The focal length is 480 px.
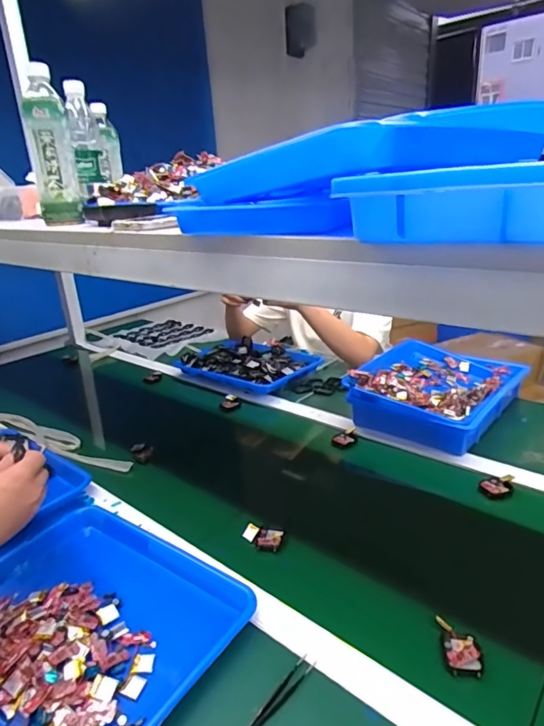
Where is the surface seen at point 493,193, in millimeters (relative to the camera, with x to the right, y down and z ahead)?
(125, -96, 270)

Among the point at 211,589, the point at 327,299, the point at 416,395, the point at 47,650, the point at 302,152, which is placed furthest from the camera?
the point at 416,395

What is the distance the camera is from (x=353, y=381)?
918 millimetres

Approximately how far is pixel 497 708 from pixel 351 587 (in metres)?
0.19

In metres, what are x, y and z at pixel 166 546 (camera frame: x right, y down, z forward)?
(-0.137, 0.238, 0.621)

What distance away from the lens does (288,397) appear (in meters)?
1.06

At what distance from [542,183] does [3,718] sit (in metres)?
0.61

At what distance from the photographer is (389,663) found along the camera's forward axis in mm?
507

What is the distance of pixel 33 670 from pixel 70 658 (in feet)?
0.12

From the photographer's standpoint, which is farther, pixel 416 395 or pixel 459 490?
pixel 416 395

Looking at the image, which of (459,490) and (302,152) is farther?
(459,490)

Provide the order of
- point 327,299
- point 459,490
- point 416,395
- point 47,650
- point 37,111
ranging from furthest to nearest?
point 416,395 → point 459,490 → point 37,111 → point 47,650 → point 327,299

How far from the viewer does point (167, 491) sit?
0.91 meters

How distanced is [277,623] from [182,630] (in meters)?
0.10

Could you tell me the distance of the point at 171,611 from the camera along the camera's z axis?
1.828 ft

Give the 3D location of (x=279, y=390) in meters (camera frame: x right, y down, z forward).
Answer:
(0.016, 0.061, 1.065)

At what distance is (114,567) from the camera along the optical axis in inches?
24.56

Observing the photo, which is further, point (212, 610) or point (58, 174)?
point (58, 174)

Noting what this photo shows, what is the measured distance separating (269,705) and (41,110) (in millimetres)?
760

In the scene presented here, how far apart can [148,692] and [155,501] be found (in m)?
0.47

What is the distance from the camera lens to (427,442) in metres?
0.83

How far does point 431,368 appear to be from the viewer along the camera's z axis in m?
1.01

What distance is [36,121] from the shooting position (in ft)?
2.17
